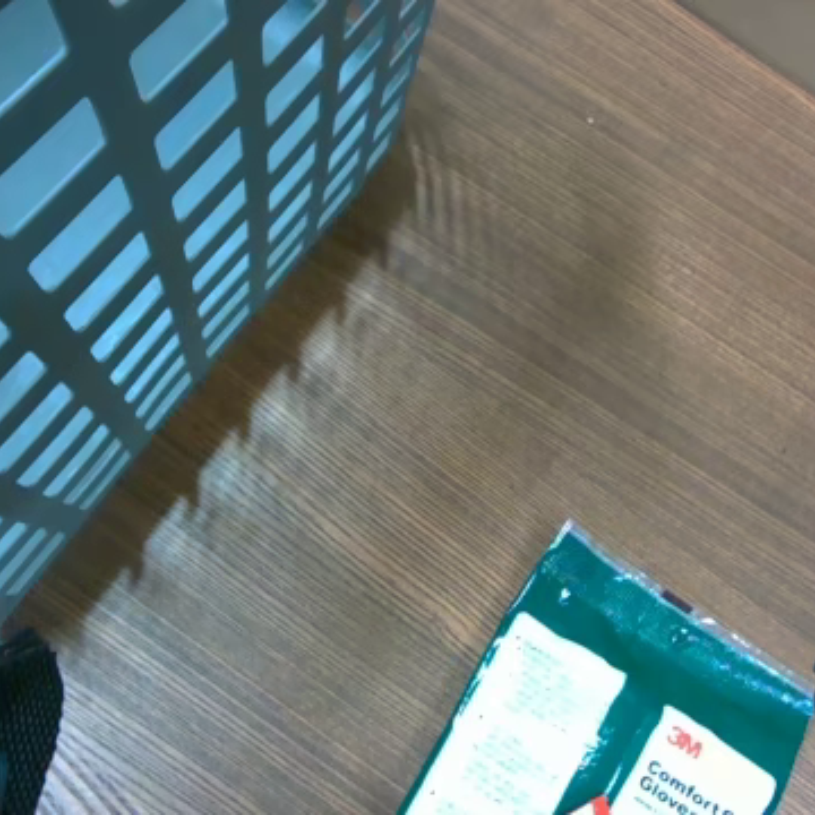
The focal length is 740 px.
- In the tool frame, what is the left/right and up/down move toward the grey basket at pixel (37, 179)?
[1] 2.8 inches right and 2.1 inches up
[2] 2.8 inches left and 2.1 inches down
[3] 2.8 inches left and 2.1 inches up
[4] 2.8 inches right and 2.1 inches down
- [3] 2.8 inches left and 2.1 inches up
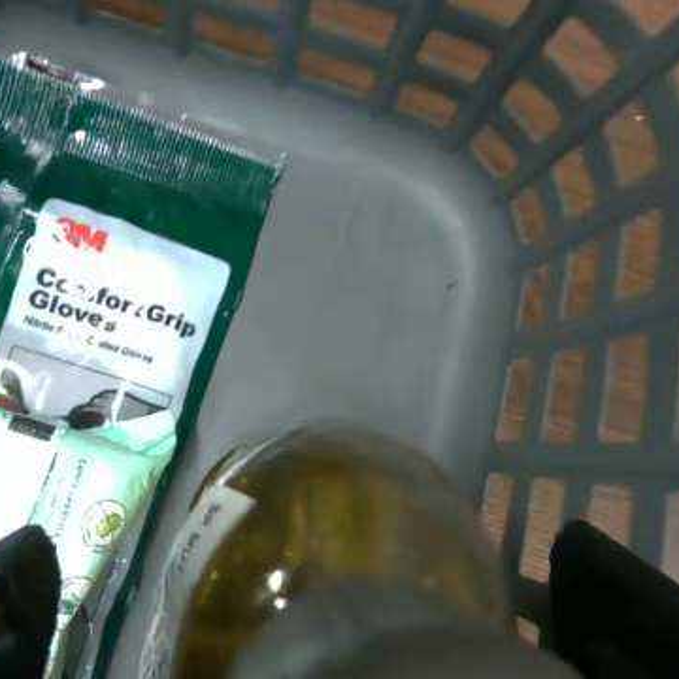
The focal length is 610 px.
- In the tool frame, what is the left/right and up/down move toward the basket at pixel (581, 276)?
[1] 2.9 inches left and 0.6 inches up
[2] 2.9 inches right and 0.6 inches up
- [2] 2.9 inches right and 0.6 inches up
